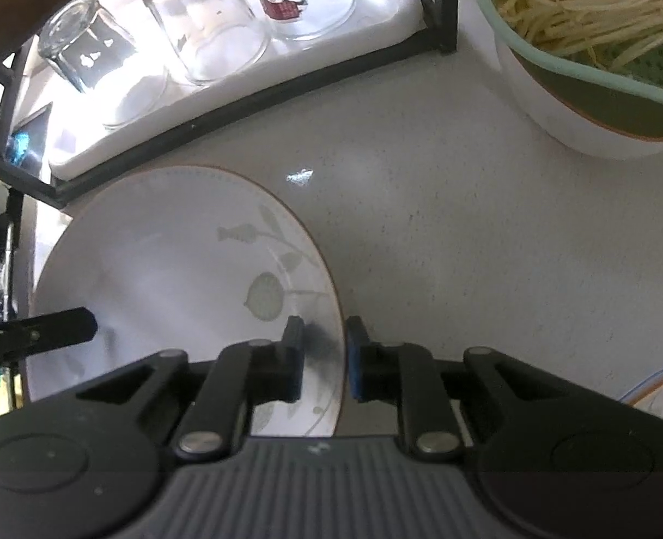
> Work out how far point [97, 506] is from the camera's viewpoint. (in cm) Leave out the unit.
4.0
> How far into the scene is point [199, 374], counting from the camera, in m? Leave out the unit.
0.088
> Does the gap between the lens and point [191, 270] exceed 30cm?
No.
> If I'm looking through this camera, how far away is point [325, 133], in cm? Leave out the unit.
21.7
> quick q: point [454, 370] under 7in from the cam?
Yes.
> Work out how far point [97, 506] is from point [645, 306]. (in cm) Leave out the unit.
22.8
